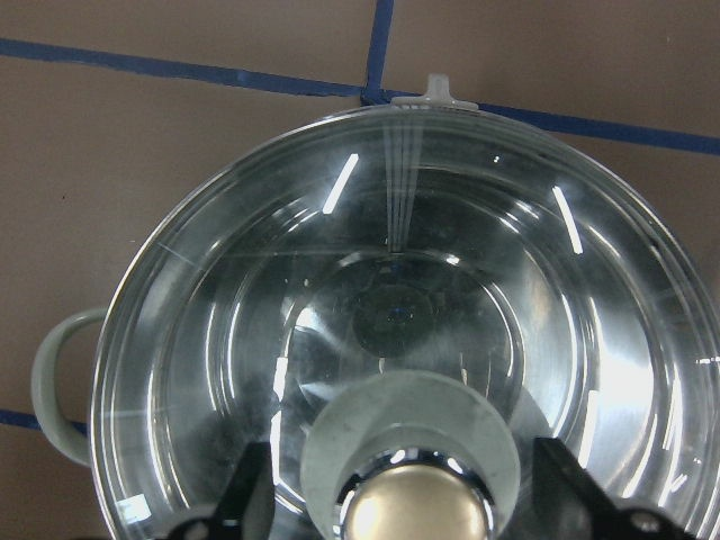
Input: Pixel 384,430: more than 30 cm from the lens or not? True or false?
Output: False
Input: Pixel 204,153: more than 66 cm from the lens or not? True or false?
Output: False
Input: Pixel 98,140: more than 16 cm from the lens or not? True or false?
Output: True
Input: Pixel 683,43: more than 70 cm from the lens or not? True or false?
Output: False
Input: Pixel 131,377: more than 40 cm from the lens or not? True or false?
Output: False
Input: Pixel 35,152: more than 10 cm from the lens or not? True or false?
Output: True
